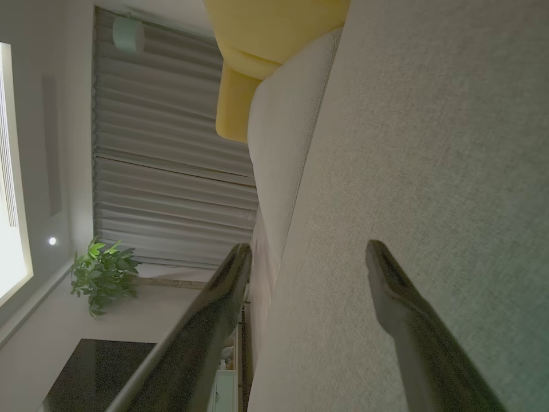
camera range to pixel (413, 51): 0.6 feet
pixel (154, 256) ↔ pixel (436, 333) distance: 14.8 feet
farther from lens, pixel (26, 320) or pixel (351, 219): pixel (26, 320)
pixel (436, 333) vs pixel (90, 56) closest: pixel (436, 333)
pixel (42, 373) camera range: 7.9 feet
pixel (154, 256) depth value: 13.7 feet
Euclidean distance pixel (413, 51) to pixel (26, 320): 12.9 feet
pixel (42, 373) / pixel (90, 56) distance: 10.3 feet
